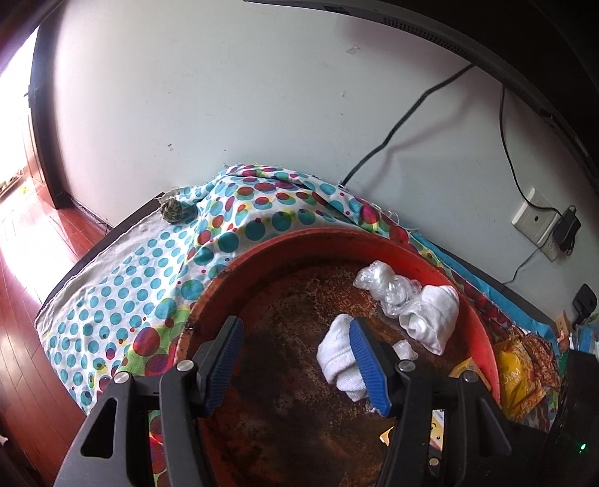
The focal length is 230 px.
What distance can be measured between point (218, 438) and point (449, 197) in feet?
1.419

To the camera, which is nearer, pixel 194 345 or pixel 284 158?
pixel 194 345

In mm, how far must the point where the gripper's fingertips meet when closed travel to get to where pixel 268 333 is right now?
78

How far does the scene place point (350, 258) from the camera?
0.277m

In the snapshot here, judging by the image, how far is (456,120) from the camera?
0.229 m

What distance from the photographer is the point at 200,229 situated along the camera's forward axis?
30.9 centimetres

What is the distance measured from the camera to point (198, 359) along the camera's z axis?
81 millimetres

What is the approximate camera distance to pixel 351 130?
12.22 inches

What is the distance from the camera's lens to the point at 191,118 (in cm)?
38.3

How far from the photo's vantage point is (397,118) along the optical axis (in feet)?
0.886

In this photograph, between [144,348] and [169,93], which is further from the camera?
[169,93]

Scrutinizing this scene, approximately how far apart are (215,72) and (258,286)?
15.59 inches

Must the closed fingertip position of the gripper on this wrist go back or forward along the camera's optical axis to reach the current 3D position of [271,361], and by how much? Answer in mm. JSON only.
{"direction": "forward", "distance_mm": 50}

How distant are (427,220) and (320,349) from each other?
30.7 centimetres

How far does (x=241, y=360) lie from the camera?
17.5 cm

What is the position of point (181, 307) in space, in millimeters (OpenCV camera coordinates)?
(-107, 47, 195)

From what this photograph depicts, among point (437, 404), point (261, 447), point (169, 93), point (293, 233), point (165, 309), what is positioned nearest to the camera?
point (437, 404)

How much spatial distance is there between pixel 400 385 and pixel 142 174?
74.9 cm

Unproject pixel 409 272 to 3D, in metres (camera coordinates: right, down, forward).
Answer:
(0.149, 0.019, 0.272)

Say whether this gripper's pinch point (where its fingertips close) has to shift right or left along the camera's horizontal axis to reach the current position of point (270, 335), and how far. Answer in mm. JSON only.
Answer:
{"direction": "left", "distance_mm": 21}

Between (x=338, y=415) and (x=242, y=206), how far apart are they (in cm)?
25.3

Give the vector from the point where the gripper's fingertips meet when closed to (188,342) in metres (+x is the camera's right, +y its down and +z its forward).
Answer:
(-0.073, 0.023, 0.009)

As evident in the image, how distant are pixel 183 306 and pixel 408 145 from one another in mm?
366

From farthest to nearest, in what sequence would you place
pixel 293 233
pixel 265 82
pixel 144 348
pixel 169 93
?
pixel 169 93
pixel 265 82
pixel 293 233
pixel 144 348

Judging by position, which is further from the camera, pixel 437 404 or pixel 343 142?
pixel 343 142

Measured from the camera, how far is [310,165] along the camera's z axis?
373mm

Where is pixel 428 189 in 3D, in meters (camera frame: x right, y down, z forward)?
(0.218, -0.112, 0.318)
